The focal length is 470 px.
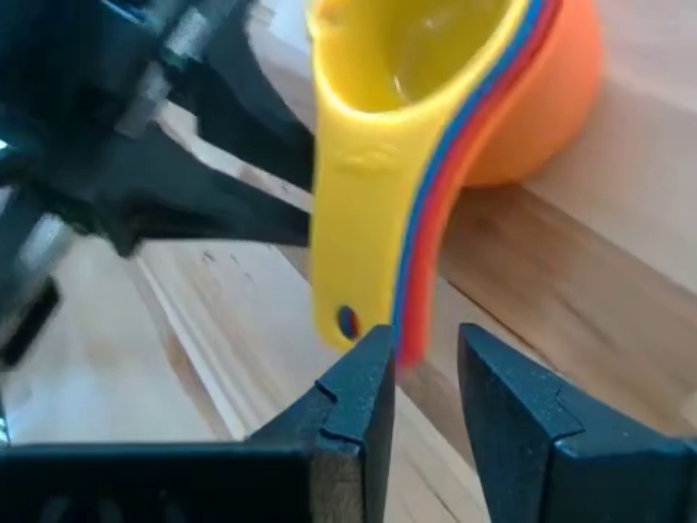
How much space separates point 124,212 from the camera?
138mm

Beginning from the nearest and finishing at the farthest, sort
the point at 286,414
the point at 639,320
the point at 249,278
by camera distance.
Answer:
1. the point at 286,414
2. the point at 639,320
3. the point at 249,278

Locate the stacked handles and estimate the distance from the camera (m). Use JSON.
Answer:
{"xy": [347, 323], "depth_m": 0.137}

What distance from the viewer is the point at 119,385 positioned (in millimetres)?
326

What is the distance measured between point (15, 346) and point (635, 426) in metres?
0.15

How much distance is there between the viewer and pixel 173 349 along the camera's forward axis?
291 millimetres

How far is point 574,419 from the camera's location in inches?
2.42

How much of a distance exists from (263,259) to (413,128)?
0.15 metres

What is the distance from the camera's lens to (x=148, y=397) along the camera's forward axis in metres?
0.30

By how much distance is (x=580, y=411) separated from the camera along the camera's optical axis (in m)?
0.06

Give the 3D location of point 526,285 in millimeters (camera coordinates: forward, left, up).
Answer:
(157, -61, -8)

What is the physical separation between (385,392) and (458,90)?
7.6 centimetres

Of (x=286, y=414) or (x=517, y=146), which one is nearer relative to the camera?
(x=286, y=414)

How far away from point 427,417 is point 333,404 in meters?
0.12

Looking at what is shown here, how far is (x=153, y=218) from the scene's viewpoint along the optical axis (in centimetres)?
15.1

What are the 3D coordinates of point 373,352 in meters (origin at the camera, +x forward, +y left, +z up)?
(0.087, -0.005, -0.017)

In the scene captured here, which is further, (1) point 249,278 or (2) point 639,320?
(1) point 249,278

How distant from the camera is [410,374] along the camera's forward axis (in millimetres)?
182
